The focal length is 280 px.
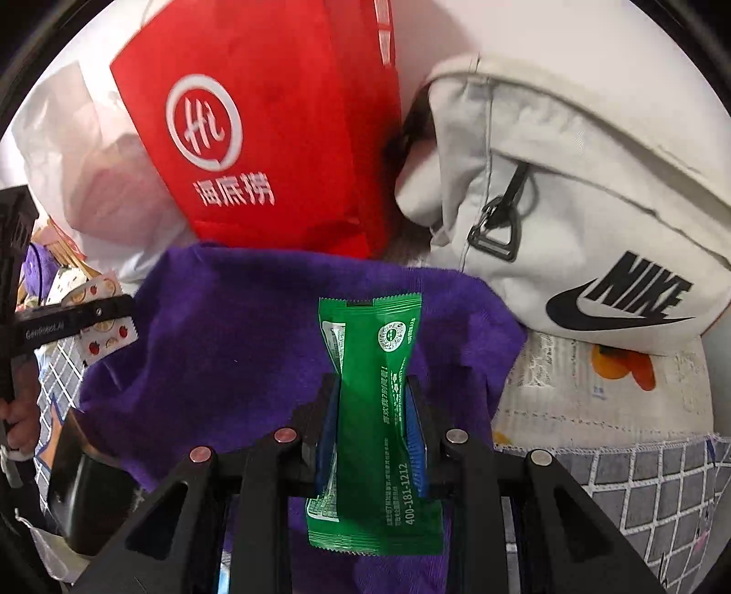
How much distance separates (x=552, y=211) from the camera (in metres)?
0.129

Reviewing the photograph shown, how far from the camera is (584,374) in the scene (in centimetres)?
16.9

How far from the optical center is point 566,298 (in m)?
0.151

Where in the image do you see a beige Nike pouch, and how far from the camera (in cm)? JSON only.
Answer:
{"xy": [594, 206], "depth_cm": 11.1}

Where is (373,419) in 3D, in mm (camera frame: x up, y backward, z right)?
(-42, -103, 1)

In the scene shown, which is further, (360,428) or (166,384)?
(166,384)

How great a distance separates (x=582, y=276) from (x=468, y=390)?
0.325 feet

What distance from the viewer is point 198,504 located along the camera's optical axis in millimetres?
43

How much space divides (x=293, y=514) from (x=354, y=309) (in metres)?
0.131

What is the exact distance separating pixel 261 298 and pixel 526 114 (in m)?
0.240

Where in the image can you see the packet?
(108, 341)

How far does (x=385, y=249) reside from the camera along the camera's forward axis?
0.806 ft

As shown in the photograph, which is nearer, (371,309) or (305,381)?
(371,309)

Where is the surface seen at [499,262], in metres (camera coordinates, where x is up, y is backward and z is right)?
(0.031, -0.163, 0.080)

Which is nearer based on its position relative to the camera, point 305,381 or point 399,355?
point 399,355

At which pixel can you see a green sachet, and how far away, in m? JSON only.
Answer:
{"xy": [375, 421], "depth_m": 0.103}

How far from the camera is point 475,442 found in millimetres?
70

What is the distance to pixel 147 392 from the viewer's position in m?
0.190

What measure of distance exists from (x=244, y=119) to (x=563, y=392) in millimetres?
291

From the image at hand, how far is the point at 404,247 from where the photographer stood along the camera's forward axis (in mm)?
258
